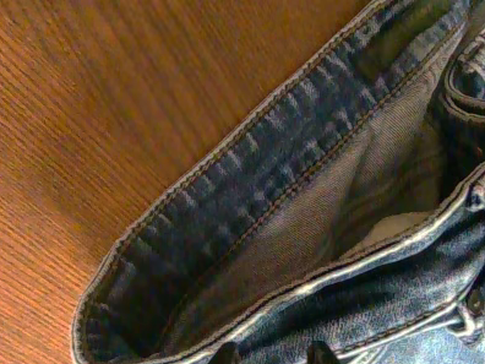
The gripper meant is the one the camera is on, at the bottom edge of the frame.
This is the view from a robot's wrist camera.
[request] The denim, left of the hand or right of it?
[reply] right
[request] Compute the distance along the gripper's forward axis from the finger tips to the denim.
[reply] 2 inches
